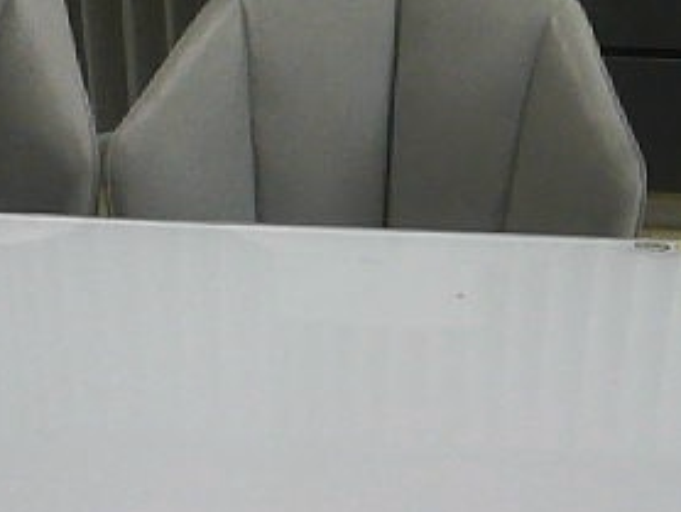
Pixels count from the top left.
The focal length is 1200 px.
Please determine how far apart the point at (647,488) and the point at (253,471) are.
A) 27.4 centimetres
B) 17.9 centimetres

B

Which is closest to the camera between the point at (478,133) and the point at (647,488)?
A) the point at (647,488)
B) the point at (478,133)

A

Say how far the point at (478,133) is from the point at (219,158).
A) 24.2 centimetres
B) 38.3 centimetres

A

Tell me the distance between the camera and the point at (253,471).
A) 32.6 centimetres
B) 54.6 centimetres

B

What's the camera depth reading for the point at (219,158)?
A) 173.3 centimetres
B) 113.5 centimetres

B

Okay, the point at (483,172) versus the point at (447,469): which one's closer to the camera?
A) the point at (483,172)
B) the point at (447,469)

B

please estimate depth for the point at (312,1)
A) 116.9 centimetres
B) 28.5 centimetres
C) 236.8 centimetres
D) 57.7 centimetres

A

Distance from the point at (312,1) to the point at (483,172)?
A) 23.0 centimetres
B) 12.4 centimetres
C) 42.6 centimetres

A

